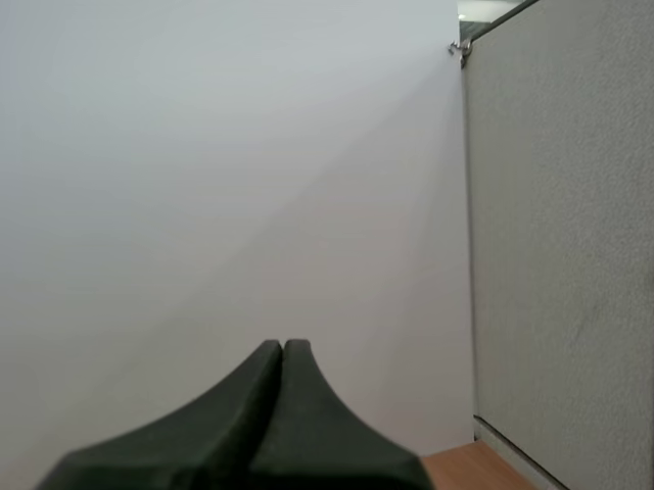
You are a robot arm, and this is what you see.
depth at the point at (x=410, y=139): 552 millimeters.
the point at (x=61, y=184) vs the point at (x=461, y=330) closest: The point at (x=61, y=184).
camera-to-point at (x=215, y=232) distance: 501 millimeters.
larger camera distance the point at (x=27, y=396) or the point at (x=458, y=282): The point at (x=458, y=282).
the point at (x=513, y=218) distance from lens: 518 millimeters.
